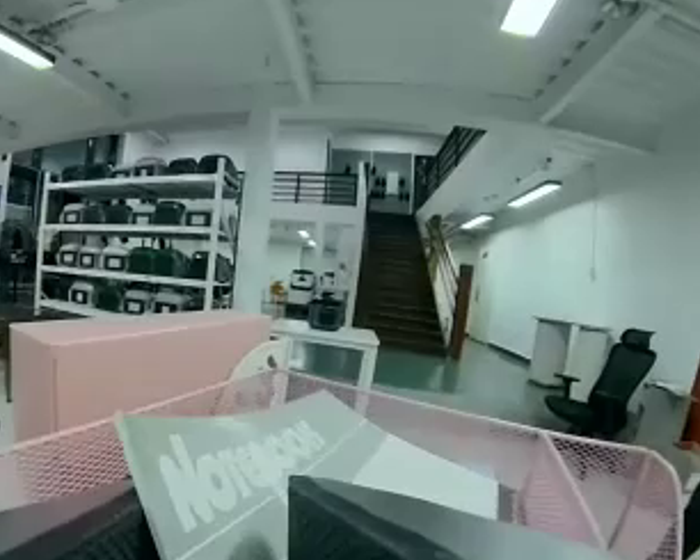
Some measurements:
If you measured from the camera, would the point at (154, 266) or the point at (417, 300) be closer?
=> The point at (154, 266).
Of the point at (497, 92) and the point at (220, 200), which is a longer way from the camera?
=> The point at (497, 92).
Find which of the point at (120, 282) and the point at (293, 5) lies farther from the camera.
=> The point at (120, 282).
